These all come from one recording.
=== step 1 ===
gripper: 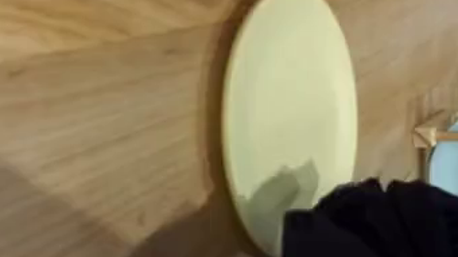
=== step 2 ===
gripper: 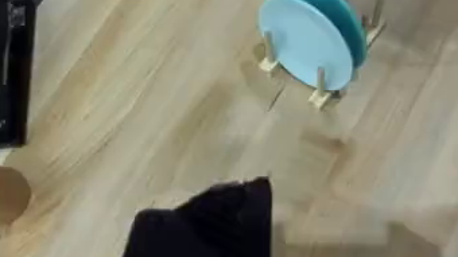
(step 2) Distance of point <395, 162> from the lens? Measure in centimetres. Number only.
49.8

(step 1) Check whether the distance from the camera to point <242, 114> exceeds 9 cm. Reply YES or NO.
YES

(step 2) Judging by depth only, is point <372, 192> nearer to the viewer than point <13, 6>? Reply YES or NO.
YES

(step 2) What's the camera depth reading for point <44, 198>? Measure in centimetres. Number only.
54.3

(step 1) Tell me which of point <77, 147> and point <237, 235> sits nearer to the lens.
point <77, 147>

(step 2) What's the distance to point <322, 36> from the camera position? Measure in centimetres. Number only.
45.3

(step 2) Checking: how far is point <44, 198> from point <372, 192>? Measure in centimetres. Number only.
34.8

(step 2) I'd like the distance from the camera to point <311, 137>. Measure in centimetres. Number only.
52.0

